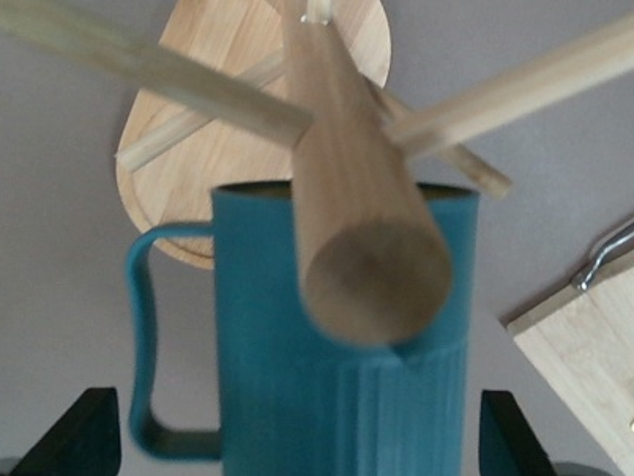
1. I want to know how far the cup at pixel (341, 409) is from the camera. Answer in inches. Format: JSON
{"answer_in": 5}
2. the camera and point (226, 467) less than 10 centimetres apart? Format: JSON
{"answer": false}
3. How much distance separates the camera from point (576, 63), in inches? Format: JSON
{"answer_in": 4}
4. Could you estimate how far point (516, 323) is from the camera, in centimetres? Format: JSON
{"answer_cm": 47}
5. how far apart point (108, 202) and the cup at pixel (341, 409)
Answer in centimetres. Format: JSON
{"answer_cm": 31}
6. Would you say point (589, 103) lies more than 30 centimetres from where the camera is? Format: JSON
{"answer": true}
